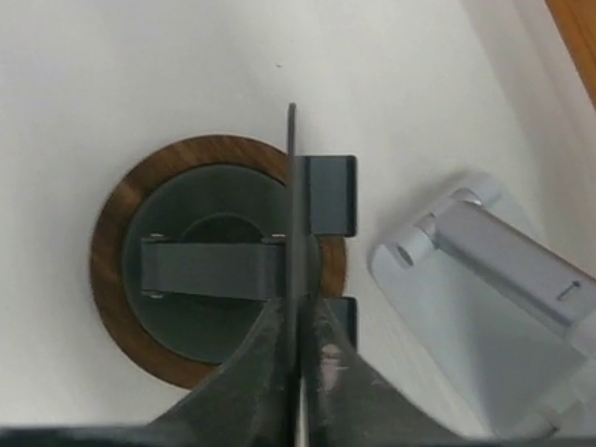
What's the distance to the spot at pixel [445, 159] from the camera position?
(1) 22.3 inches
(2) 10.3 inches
(2)
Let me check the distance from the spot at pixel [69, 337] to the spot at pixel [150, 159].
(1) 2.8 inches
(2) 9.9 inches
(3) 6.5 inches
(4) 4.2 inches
(1)
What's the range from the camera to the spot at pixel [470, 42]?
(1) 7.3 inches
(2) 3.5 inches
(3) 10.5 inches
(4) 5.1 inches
(3)
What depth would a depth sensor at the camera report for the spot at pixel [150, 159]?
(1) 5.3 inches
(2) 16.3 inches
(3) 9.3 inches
(3)
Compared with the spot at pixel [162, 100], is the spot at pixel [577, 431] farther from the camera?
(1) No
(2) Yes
(1)
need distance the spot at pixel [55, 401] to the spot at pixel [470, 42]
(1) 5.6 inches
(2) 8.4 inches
(2)
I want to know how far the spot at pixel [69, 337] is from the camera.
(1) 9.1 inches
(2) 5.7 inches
(1)
